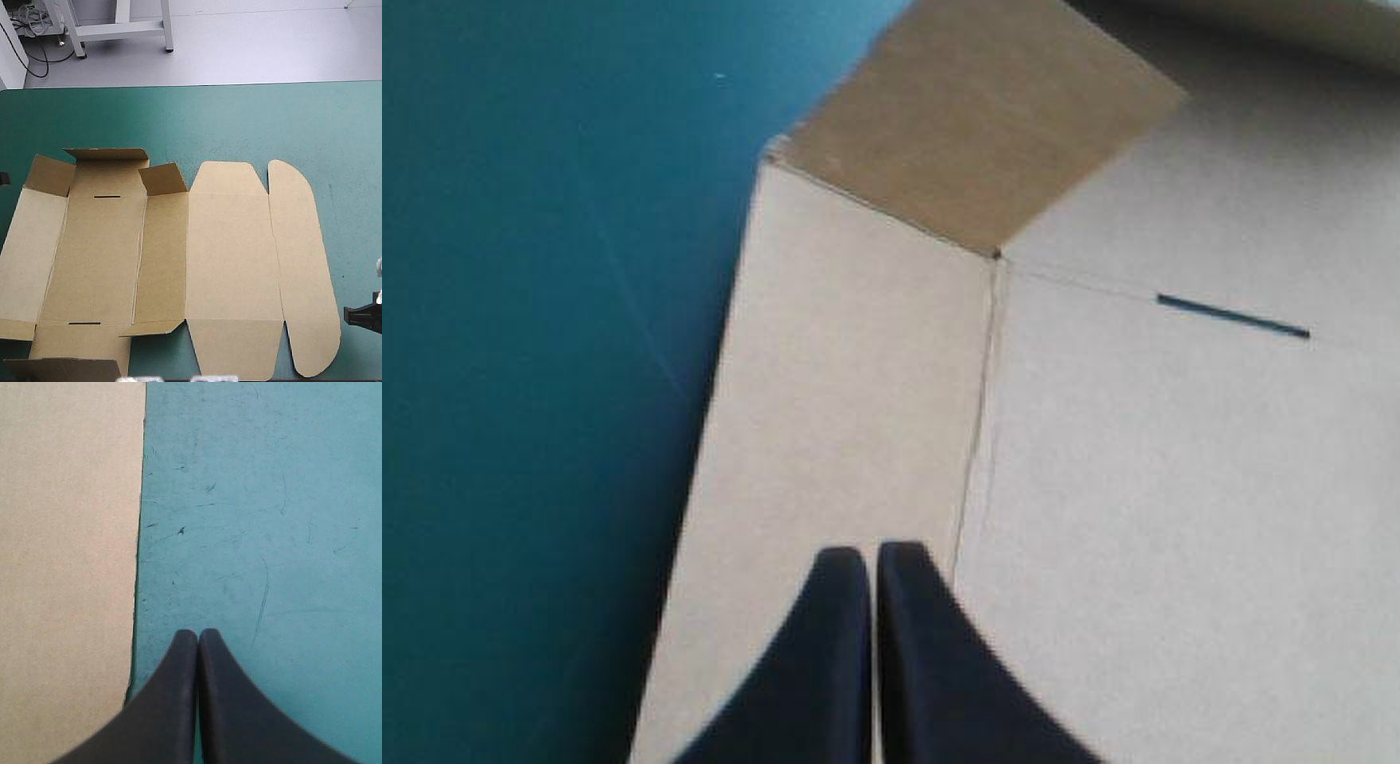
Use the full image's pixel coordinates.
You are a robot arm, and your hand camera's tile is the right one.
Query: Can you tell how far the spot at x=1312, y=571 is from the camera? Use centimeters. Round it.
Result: 34
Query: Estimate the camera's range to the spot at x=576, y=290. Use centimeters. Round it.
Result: 30
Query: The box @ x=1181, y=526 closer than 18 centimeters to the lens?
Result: No.
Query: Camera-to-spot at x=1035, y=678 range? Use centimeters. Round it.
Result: 31
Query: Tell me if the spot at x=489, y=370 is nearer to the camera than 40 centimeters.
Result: Yes.
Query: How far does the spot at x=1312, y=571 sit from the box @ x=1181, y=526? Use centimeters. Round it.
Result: 5
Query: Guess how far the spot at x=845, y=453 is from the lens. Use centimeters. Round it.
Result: 30
